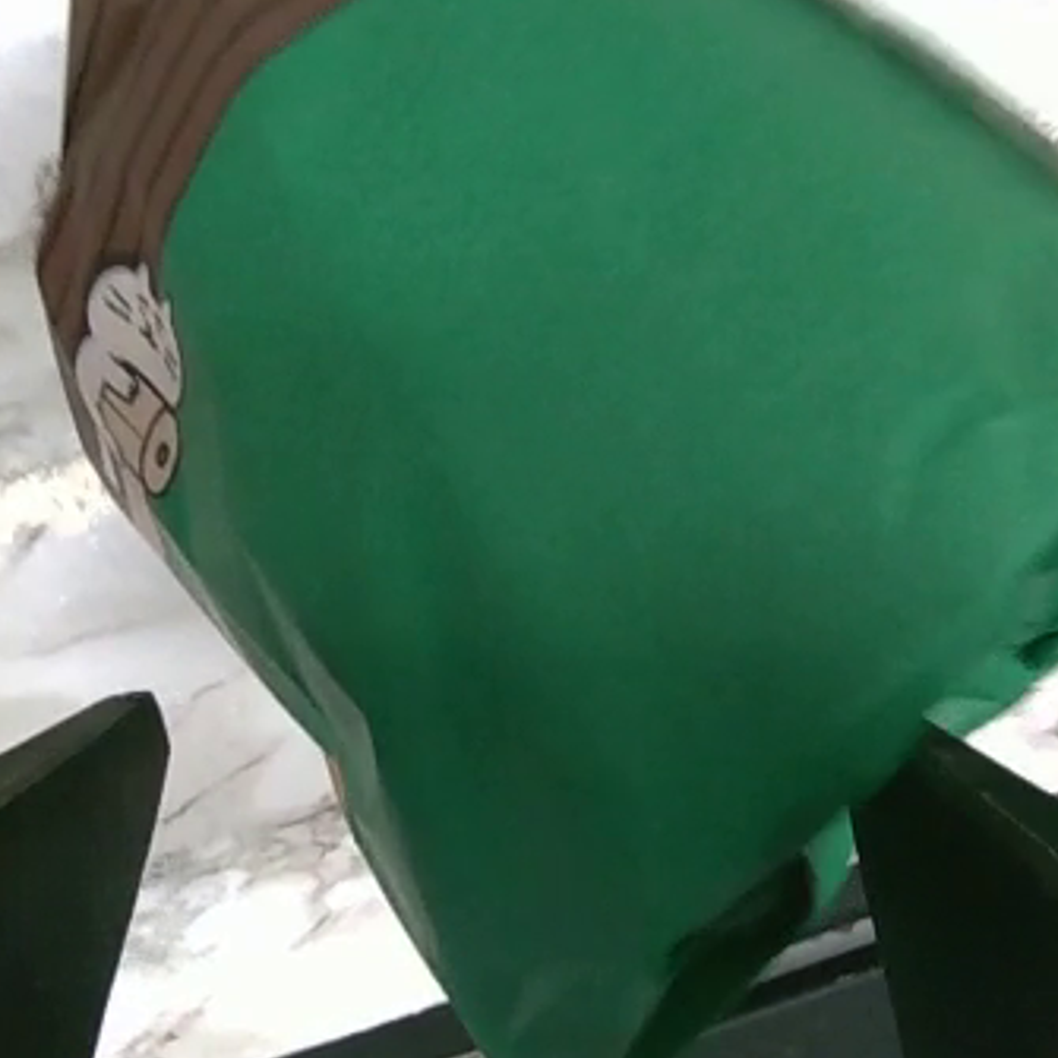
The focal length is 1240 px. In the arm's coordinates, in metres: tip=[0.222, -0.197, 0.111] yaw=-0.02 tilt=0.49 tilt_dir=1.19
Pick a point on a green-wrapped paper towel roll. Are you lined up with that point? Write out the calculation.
Green-wrapped paper towel roll: at (639, 396)
Spot straight below the gripper: (498, 723)
Offset right in the image ~ 0.011 m
Offset up in the image ~ 0.046 m
Image right, in the arm's axes = (cos(yaw), sin(yaw)) = (cos(-0.02), sin(-0.02)) = (1.000, -0.020)
Image up, in the arm's axes = (-sin(yaw), cos(yaw)) = (0.020, 1.000)
Move = offset right * image right + offset up * image up = 0.011 * (1.000, -0.020) + 0.046 * (0.020, 1.000) = (0.012, 0.046) m
Goal = tip + move = (0.222, -0.197) + (0.012, 0.046) = (0.234, -0.151) m
Distance to move = sqrt(0.012**2 + 0.046**2) = 0.048 m
Lined up (within 0.02 m)? 0.048 >= 0.02, so no
